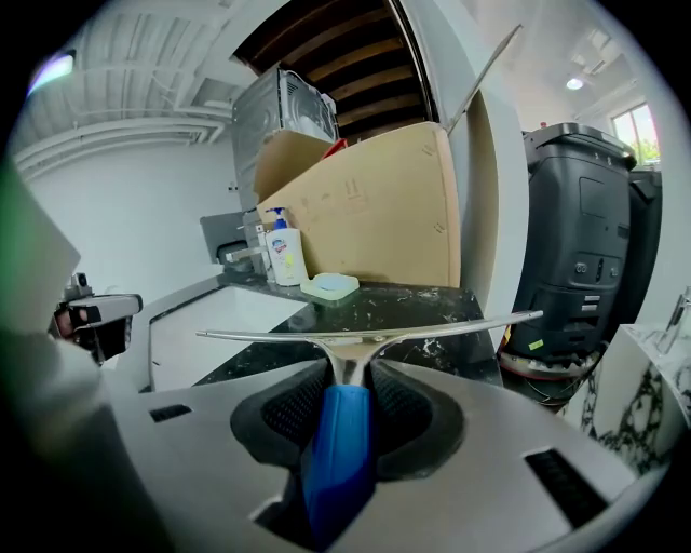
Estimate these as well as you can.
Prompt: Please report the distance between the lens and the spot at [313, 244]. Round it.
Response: 39 centimeters

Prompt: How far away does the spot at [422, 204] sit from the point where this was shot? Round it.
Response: 24 centimeters

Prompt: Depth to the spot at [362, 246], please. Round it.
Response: 33 centimeters

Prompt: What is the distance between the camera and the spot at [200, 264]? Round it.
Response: 172 centimeters

